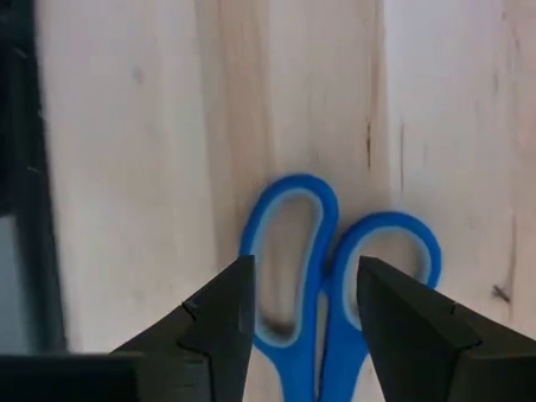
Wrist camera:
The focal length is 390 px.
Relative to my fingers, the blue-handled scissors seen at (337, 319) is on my right.
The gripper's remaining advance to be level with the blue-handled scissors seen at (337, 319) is 24 millimetres.
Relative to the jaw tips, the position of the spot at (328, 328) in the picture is lower.
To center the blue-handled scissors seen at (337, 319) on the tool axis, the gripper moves 12 millimetres right and 33 millimetres down.
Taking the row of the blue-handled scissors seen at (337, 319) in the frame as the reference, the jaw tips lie above it.
